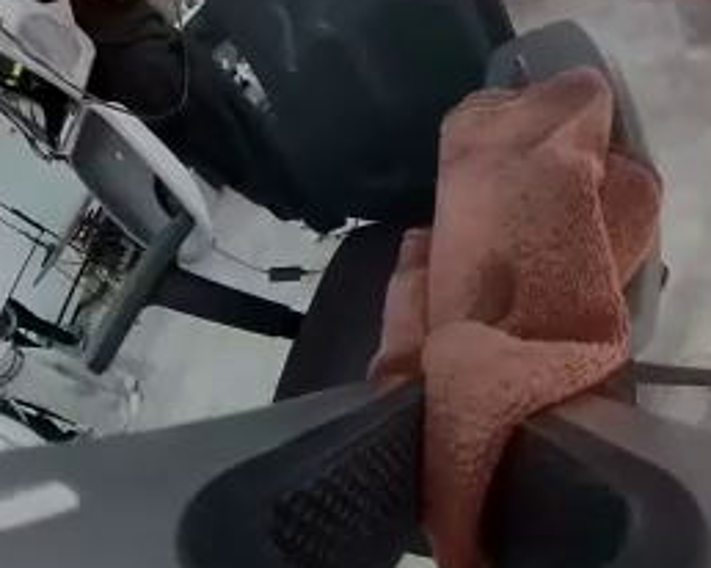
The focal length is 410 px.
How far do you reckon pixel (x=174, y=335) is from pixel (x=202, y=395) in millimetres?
613
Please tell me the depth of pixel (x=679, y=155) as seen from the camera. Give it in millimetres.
693
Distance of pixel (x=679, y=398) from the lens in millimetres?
567
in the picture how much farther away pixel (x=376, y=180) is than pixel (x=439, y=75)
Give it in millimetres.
172
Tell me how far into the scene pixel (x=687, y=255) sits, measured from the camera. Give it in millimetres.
625
